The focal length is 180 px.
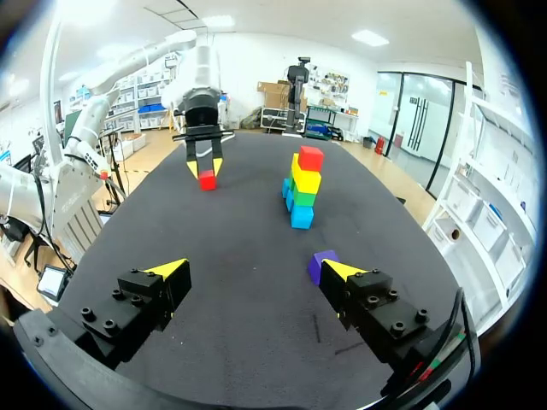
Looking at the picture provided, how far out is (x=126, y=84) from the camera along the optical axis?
3.165 metres

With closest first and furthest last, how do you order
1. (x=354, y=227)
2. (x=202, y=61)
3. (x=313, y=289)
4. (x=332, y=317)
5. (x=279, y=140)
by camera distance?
(x=332, y=317)
(x=313, y=289)
(x=354, y=227)
(x=202, y=61)
(x=279, y=140)

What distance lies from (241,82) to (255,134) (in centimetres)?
396.6

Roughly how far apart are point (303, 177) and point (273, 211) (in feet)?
0.306

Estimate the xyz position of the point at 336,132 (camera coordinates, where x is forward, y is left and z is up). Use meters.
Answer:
(4.212, -1.951, 1.725)

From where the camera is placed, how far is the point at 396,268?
21.8 cm

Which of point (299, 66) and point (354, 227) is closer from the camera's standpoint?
point (354, 227)

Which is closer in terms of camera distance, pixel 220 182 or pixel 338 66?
pixel 220 182

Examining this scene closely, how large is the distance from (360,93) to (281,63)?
228.3cm

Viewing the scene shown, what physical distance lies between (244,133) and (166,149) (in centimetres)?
253.5

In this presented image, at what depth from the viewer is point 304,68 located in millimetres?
2083

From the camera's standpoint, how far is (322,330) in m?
0.151

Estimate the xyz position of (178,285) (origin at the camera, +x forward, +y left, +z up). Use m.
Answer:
(0.083, 0.045, -0.047)

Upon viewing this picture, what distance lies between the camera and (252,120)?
13.525 feet

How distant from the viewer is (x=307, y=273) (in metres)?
0.217

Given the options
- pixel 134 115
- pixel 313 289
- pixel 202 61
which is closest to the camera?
pixel 313 289

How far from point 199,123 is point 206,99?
0.060 meters

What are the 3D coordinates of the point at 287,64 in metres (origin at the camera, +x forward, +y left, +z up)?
(3.524, -0.644, 3.321)

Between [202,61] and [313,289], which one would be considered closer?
[313,289]

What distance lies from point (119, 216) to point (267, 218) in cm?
28.0

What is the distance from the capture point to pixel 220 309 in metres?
0.167

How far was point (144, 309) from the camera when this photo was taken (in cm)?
4.8

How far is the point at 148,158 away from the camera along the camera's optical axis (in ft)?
7.823
